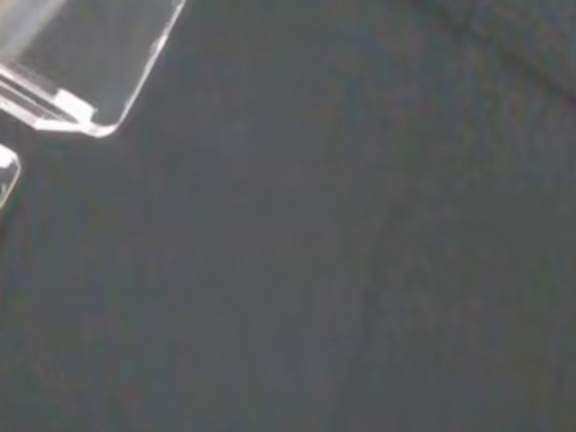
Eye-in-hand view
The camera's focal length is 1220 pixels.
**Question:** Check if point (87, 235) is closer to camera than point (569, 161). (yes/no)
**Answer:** Yes.

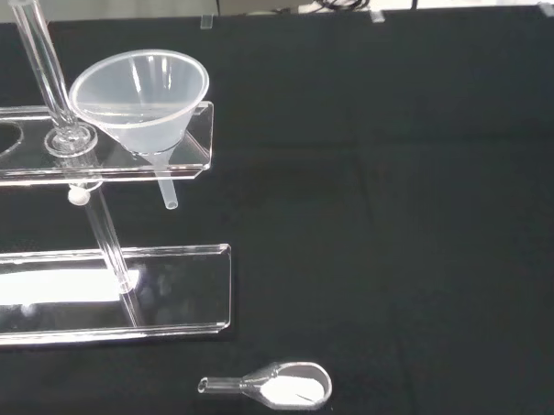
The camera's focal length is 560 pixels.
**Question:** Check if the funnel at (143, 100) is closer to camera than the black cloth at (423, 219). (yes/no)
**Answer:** Yes.

